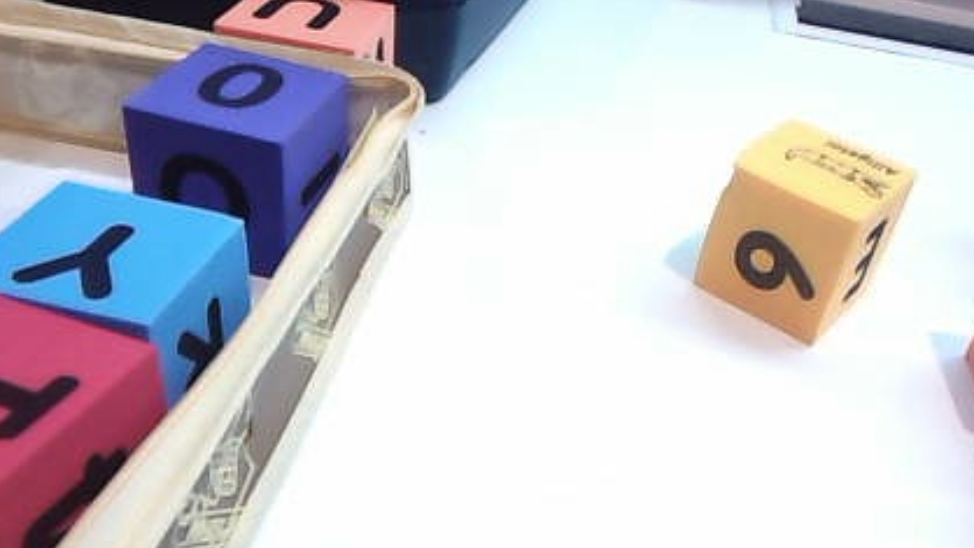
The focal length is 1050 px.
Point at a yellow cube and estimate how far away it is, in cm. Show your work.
Location: (812, 204)
Endpoints: (760, 318), (841, 140)
Span in the image = sqrt((841 - 760)^2 + (318 - 140)^2) = 196 px
Actual span ≈ 6.7 cm
Distance from the camera = focal length * actual span / span in the image = 1050 * 6.7 / 196 = 35.9 cm
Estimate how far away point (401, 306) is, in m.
0.34
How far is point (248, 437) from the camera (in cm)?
25.7
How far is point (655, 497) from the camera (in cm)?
29.1
